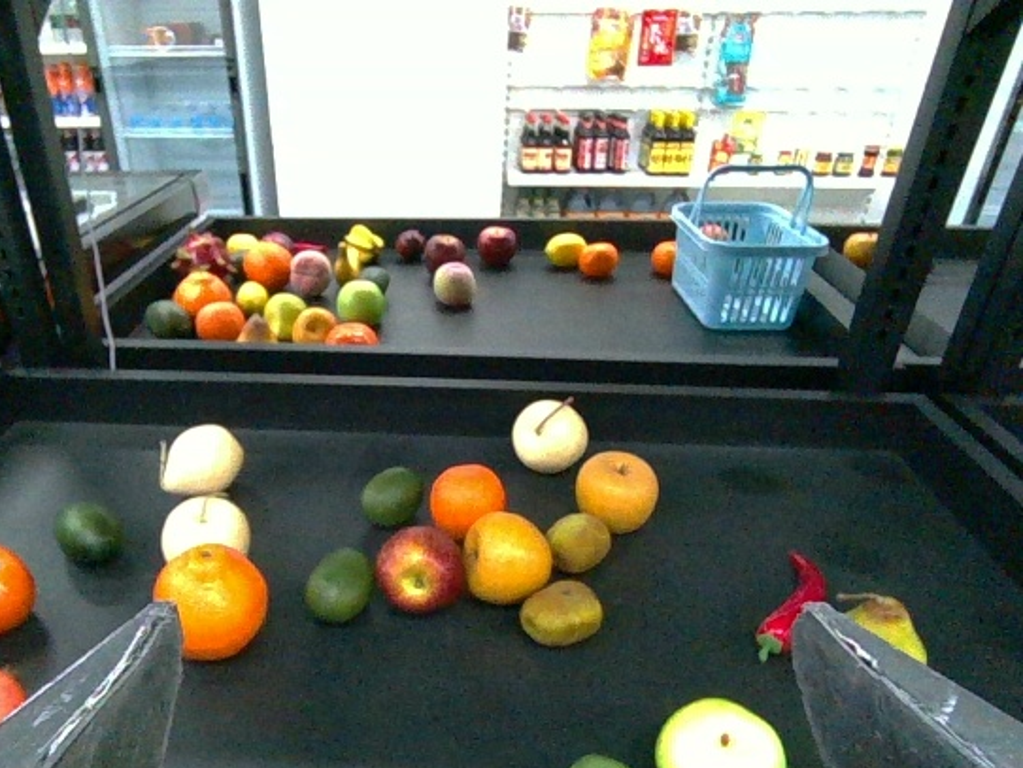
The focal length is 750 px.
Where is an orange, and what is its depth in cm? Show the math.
Pixel: (467, 499)
Edges: (433, 518), (497, 475)
Apparent span = √((497 - 433)² + (518 - 475)²) = 77 px
True span ≈ 8.0 cm
Depth = focal length × true span / apparent span = 750 × 8.0 / 77 = 77.9 cm
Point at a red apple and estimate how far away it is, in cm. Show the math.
Pixel: (419, 568)
Edges: (410, 527), (428, 612)
Apparent span = √((428 - 410)² + (612 - 527)²) = 87 px
True span ≈ 8.2 cm
Depth = focal length × true span / apparent span = 750 × 8.2 / 87 = 70.7 cm
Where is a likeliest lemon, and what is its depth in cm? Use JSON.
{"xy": [508, 555], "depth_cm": 68.6}
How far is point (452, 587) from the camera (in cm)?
69.3
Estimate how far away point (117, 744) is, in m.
0.082
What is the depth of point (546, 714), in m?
0.604
